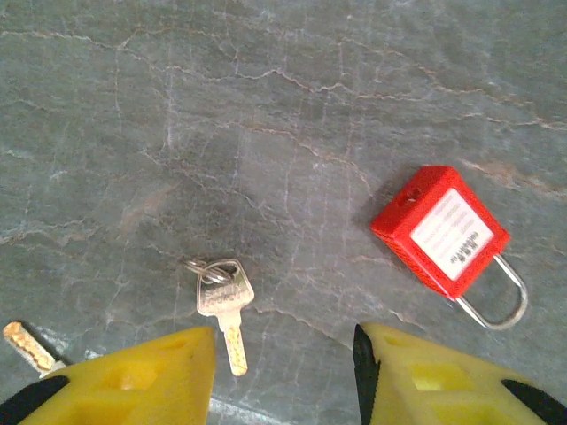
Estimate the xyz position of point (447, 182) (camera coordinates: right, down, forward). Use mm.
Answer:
(68, -12, 140)

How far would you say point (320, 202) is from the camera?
150mm

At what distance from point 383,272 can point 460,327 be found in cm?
5.5

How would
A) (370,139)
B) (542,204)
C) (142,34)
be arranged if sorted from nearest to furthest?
(142,34), (370,139), (542,204)

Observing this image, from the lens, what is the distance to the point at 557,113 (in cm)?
17.0

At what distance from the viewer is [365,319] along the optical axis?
0.534 ft

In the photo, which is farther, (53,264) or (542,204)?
(542,204)

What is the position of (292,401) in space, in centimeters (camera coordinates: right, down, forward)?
(0.6, 8.8, 16.1)

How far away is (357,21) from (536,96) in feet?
0.318

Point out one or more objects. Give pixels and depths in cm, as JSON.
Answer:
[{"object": "key", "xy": [223, 301], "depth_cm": 14.5}]

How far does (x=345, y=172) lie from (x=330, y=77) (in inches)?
1.57

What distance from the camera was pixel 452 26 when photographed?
0.499 ft

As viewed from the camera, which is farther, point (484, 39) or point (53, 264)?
point (484, 39)

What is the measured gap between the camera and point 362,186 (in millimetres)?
153

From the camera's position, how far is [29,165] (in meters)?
0.126

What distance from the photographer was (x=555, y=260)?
0.597ft

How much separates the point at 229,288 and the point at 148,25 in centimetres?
10.6

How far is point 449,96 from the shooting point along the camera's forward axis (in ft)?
0.513
